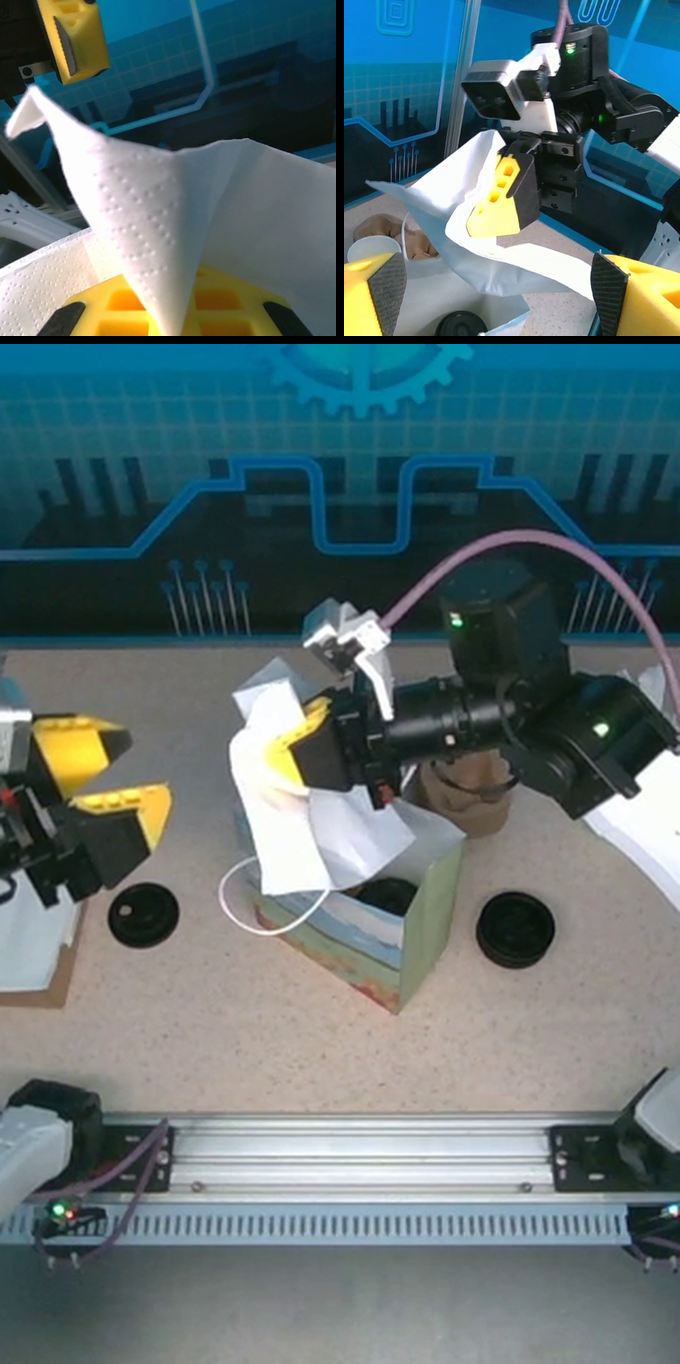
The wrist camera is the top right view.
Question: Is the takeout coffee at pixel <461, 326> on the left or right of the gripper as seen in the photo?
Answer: Left.

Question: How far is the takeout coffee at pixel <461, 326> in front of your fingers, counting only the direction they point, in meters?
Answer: ~0.211 m.

